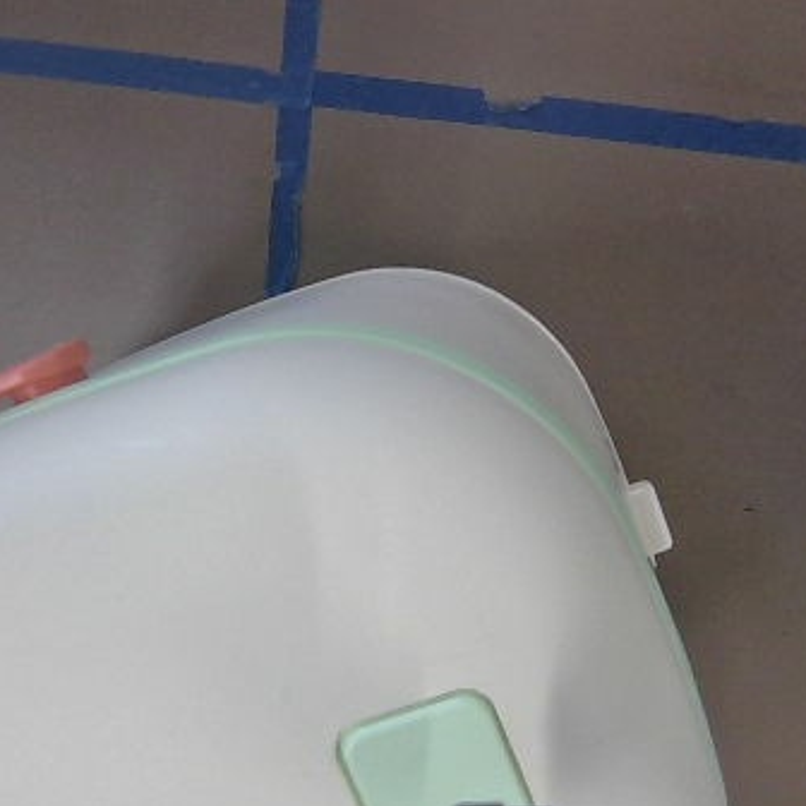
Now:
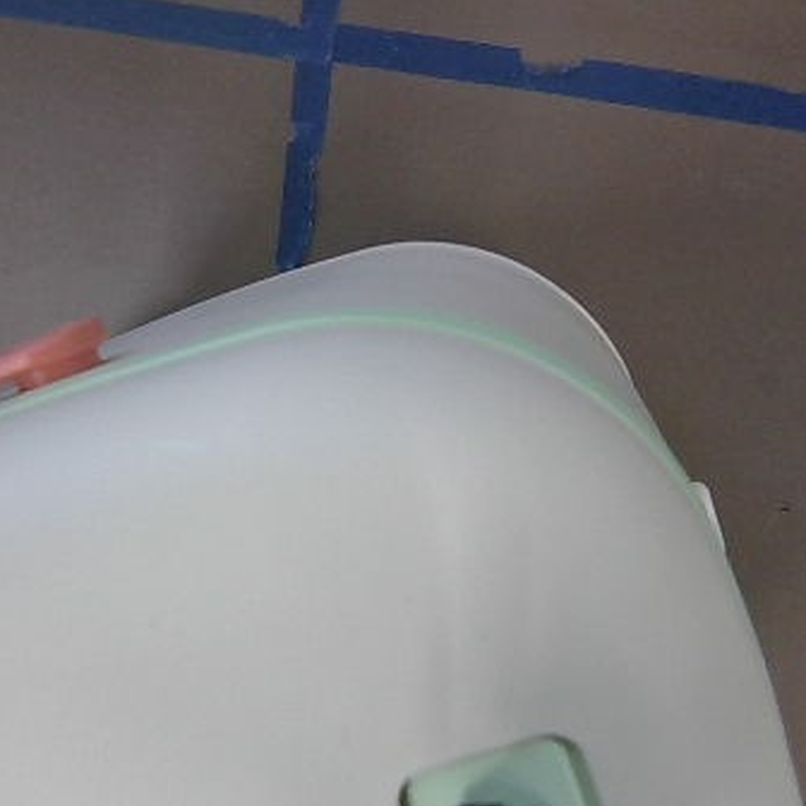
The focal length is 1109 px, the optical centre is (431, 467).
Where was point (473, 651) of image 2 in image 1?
[407, 616]
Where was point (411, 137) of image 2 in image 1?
[386, 173]
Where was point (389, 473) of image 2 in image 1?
[330, 463]
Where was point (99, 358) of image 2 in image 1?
[84, 374]
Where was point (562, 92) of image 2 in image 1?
[523, 127]
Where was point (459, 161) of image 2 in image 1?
[430, 193]
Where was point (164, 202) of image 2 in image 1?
[161, 238]
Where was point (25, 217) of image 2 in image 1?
[34, 255]
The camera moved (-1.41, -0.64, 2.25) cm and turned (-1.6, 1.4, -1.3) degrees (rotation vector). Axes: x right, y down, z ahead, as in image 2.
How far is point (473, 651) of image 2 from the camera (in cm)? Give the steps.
Match in image 1: (407, 616)
Lens distortion: small
Corrected for the turn = (407, 616) rotated by (1.6, -1.4, 1.3) degrees = (377, 584)
Disparity in x = 377 - 473 = -96 px
Pixels from centre = 377 - 431 = -54 px
Depth = (focal length * move right - pixels from centre * move ahead) / disparity = (1109 * (-1.41) - (-54) * 2.25) / (-96) = (-1563.69 - (-121.5)) / (-96) = -1442.19 / (-96) = 15.0 cm
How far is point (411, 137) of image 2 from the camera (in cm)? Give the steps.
Match in image 1: (386, 173)
Lens distortion: small
Corrected for the turn = (386, 173) rotated by (1.6, -1.4, 1.3) degrees = (365, 138)
Disparity in x = 365 - 411 = -46 px
Pixels from centre = 365 - 431 = -66 px
Depth = (focal length * move right - pixels from centre * move ahead) / disparity = (1109 * (-1.41) - (-66) * 2.25) / (-46) = (-1563.69 - (-148.5)) / (-46) = -1415.19 / (-46) = 30.8 cm
